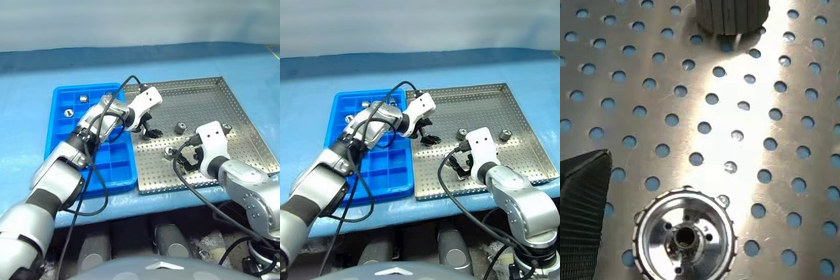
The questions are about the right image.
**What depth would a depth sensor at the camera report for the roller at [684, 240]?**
16.1 cm

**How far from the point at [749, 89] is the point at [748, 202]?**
5.8 cm

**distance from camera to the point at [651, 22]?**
22.1 cm

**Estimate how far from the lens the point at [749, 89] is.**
20.6 cm

